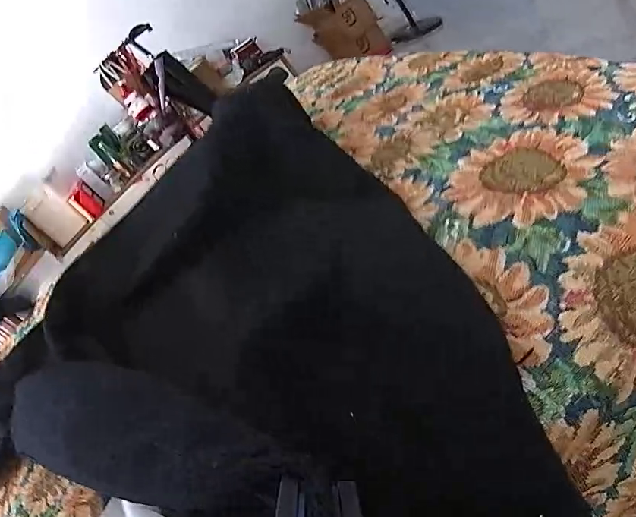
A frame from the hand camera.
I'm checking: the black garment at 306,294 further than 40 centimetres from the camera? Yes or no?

no

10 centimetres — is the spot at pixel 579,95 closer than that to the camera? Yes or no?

no

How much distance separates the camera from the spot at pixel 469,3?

282.0 centimetres

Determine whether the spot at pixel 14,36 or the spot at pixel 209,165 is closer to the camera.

the spot at pixel 209,165

